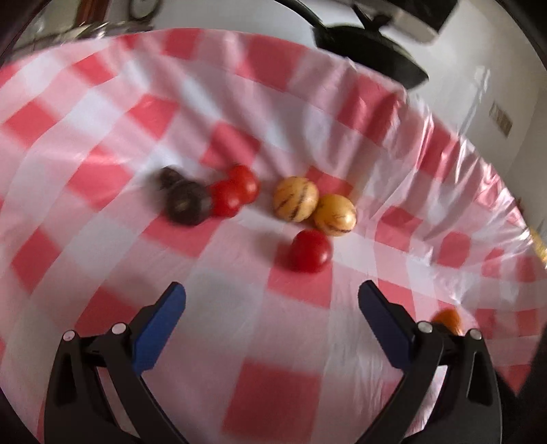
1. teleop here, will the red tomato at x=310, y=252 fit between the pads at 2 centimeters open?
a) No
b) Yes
a
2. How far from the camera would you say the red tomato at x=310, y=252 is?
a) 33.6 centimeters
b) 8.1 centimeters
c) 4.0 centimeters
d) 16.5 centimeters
d
